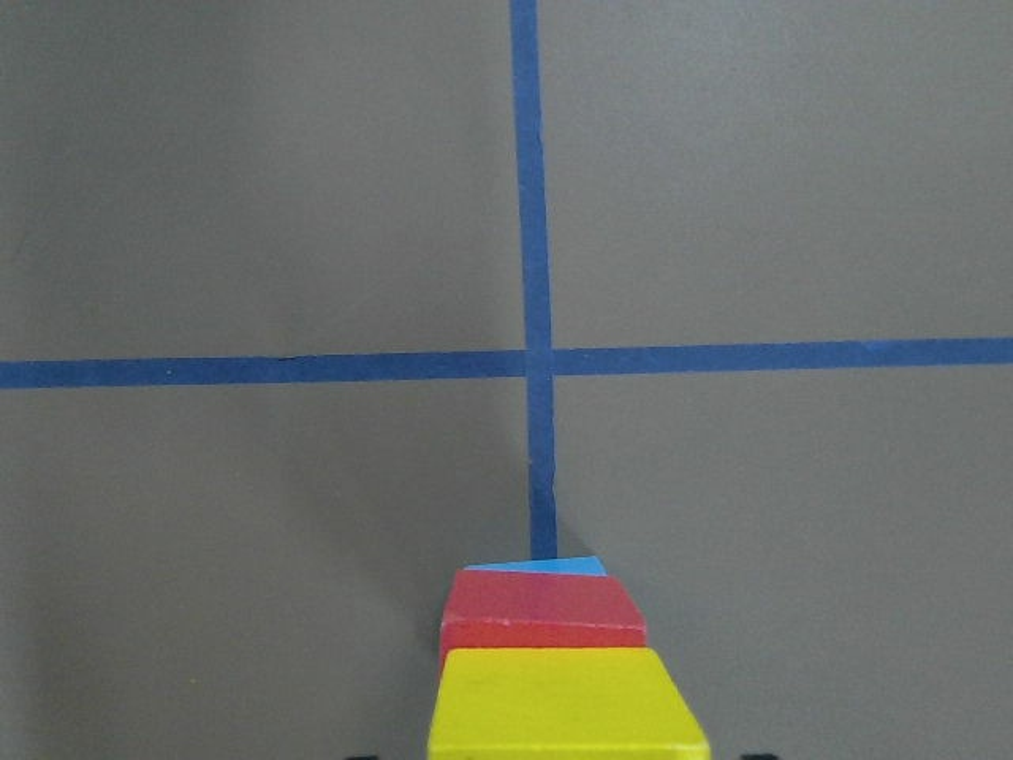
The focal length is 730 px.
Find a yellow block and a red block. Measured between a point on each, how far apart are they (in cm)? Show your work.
Yellow block: at (508, 703), depth ≈ 16.2 cm
Red block: at (494, 608), depth ≈ 20.3 cm
Difference across the image ≈ 0.9 cm
Depth difference = 20.3 − 16.2 = 4.1 cm
Total distance = √(difference across the image² + depth difference²) = √(0.9² + 4.1²) = 4.2 cm
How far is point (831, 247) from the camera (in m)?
0.275
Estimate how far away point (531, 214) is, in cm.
27.4
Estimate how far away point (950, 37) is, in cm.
27.5
